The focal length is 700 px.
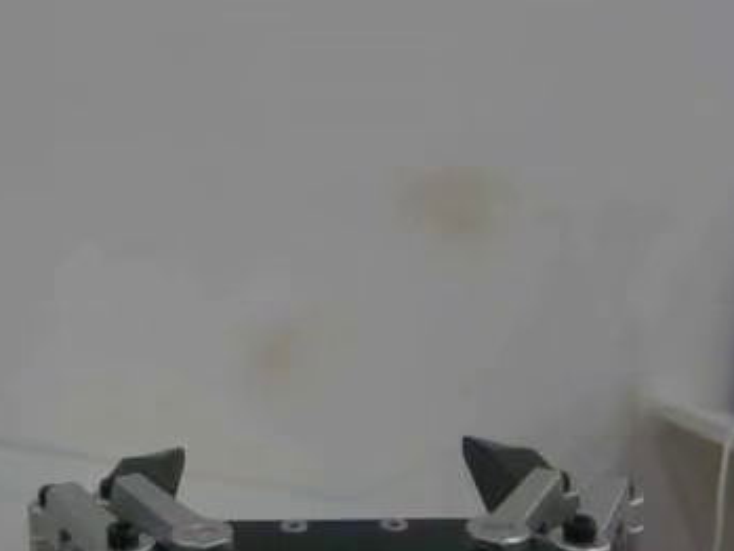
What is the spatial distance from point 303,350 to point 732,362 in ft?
1.482

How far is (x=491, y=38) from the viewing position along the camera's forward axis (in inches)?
28.02

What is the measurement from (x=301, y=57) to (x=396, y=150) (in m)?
0.129

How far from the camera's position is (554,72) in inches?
28.50

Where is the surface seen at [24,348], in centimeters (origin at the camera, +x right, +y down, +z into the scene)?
(-33.2, 7.0, 64.3)

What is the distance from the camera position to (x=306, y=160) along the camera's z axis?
2.241ft

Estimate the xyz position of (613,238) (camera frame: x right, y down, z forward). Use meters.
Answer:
(0.249, -0.037, 0.740)

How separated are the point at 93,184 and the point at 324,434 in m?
0.334

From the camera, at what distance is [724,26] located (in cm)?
75.6

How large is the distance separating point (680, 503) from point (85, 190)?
2.201ft

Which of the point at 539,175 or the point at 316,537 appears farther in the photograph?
the point at 539,175

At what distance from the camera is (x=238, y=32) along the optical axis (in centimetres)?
67.0

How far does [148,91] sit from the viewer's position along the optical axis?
2.158ft

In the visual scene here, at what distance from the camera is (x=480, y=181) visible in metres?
0.713

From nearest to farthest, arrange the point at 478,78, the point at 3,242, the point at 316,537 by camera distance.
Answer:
the point at 316,537 < the point at 3,242 < the point at 478,78

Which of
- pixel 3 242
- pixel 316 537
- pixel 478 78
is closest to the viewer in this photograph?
pixel 316 537

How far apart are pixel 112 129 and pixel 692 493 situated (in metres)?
0.659

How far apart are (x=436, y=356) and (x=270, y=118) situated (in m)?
0.287

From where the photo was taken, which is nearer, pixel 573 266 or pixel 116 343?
pixel 116 343

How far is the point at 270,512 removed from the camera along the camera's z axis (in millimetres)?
616

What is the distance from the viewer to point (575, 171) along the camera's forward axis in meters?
0.731

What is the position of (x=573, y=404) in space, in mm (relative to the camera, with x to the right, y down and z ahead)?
(210, 134, 738)
